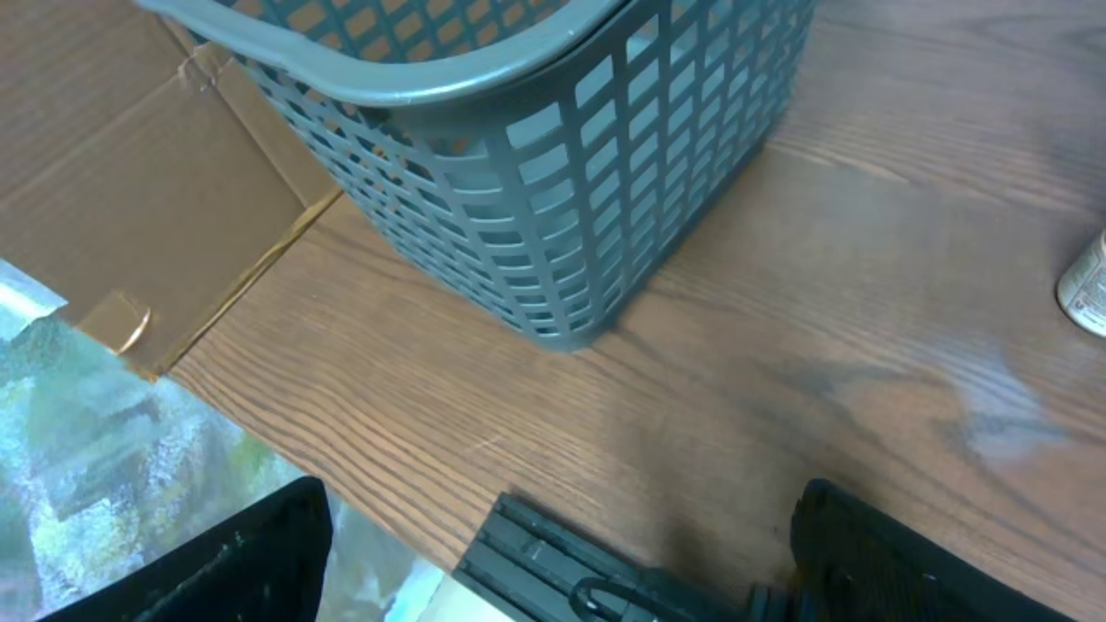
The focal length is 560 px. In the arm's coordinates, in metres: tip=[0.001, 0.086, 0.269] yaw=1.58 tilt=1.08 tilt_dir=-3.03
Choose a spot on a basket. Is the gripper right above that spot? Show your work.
Basket: at (531, 130)
Spot straight below the gripper: below the picture
Offset right in the picture ≈ -0.020 m
Offset up in the picture ≈ 0.168 m
Picture right, in the arm's axes = (cos(yaw), sin(yaw)) = (cos(1.58), sin(1.58)) = (-0.009, 1.000)
Picture up, in the arm's axes = (-sin(yaw), cos(yaw)) = (-1.000, -0.009)
Move = offset right × picture right + offset up × picture up = -0.020 × (-0.009, 1.000) + 0.168 × (-1.000, -0.009) = (-0.168, -0.022) m
Goal = tip + move = (0.001, 0.086) + (-0.168, -0.022) = (-0.167, 0.064) m
Length of the move = √((-0.168)² + (-0.022)²) = 0.169 m
Lined up (within 0.02 m)? 0.169 ≥ 0.02, so no
